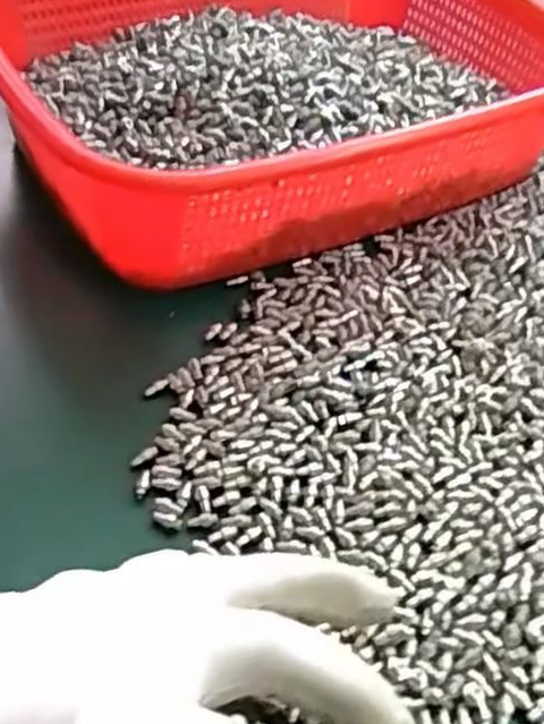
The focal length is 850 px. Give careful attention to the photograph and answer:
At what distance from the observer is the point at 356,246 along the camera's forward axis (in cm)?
39.4

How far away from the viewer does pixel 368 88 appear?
433 millimetres

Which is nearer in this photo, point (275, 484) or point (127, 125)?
point (275, 484)

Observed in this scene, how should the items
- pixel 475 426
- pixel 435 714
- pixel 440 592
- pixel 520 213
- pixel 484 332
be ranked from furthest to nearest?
pixel 520 213, pixel 484 332, pixel 475 426, pixel 440 592, pixel 435 714

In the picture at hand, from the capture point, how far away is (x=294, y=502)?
29.6cm

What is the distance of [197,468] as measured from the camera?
0.301m

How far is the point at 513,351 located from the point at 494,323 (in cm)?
2.0

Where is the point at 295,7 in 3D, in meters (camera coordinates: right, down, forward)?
(0.014, -0.217, 0.516)

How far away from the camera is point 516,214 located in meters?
0.426

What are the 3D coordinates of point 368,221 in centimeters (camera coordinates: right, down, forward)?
(4.4, -6.5, 39.0)

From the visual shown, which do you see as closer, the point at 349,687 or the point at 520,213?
the point at 349,687

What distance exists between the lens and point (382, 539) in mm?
289

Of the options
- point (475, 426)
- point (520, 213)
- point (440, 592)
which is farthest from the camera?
point (520, 213)

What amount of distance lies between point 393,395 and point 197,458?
82 mm

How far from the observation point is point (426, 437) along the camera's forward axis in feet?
1.054

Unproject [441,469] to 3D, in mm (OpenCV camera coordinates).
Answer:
(62, 39, 312)

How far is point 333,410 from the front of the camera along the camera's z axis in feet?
1.069

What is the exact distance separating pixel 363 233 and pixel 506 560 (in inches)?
6.67

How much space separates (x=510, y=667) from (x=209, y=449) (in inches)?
4.80

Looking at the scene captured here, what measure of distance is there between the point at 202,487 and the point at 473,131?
196mm

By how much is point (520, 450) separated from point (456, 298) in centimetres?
8.5

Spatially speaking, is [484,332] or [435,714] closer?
[435,714]

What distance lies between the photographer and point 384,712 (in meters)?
0.217
